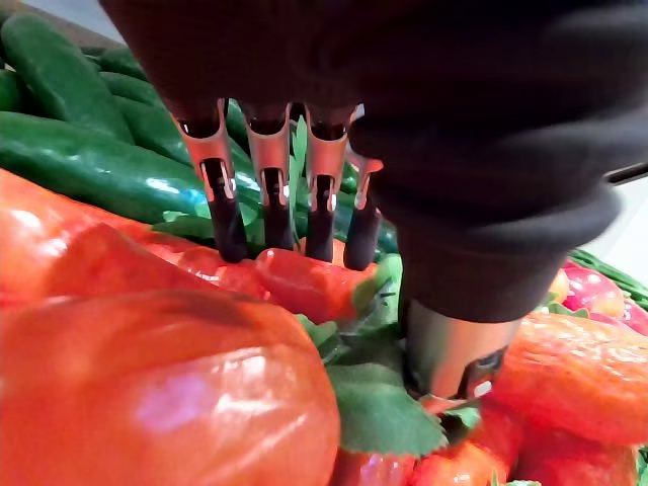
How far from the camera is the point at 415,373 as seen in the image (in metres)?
0.081

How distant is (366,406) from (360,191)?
0.241ft

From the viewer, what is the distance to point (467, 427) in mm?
86

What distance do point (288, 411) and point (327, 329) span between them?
33 mm

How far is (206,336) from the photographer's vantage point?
0.063m

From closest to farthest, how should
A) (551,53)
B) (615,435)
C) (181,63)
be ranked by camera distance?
(551,53) < (181,63) < (615,435)

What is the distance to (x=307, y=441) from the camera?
0.061m

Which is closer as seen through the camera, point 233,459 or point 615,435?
point 233,459

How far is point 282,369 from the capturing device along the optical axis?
64 mm

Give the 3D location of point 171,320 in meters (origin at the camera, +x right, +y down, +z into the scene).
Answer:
(-0.034, 0.014, 0.065)

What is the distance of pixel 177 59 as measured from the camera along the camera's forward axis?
63 mm

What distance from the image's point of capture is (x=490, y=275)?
6.2 cm

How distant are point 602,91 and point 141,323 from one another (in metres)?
0.087

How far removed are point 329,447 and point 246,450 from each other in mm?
18

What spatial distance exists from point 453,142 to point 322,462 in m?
0.065

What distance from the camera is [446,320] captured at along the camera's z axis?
72 millimetres

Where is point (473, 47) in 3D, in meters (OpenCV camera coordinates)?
(0.019, -0.028, 0.041)

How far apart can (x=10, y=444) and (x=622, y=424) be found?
0.140 meters

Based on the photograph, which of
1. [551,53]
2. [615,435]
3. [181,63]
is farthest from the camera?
[615,435]

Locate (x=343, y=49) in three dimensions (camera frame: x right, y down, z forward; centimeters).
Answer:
(0.2, -3.4, 5.1)

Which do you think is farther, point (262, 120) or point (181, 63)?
point (262, 120)

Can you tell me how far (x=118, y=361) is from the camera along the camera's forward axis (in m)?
0.056
